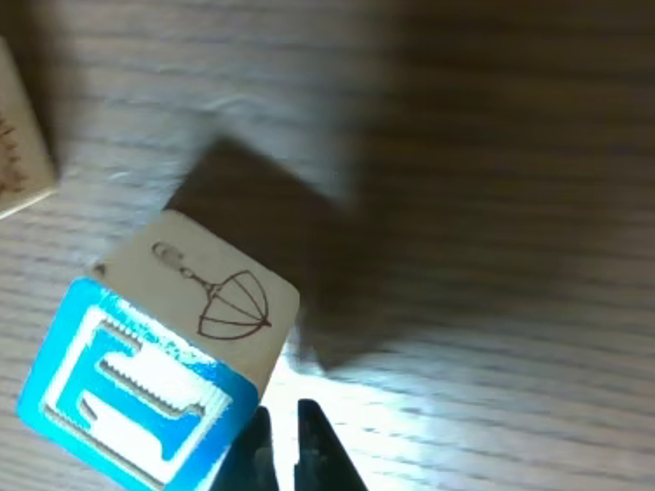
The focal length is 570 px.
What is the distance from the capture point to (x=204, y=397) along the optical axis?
3.15 inches

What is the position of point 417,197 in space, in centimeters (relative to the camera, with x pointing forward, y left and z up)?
(9.3, -1.4, 0.8)

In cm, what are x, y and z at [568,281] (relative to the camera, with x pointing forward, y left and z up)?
(9.5, -3.8, -0.6)

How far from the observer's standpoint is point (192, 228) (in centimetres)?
9.8

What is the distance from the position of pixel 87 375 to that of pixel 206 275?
0.024 metres

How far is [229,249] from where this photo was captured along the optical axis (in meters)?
0.099

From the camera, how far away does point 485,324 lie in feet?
0.326

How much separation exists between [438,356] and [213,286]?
42 mm

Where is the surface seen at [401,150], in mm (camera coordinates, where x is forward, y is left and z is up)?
(91, -11, 15)

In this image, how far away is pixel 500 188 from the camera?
0.299 feet

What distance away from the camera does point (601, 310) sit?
3.77 inches

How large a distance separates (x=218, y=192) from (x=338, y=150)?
22 mm

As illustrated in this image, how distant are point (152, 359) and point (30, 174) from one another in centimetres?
4.1

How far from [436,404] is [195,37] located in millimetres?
77

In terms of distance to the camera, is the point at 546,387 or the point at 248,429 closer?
the point at 248,429

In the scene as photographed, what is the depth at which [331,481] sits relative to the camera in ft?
0.221

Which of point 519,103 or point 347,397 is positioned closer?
point 519,103

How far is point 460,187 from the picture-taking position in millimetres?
92

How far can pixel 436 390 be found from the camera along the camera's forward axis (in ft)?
0.345

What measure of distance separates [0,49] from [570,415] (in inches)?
4.61
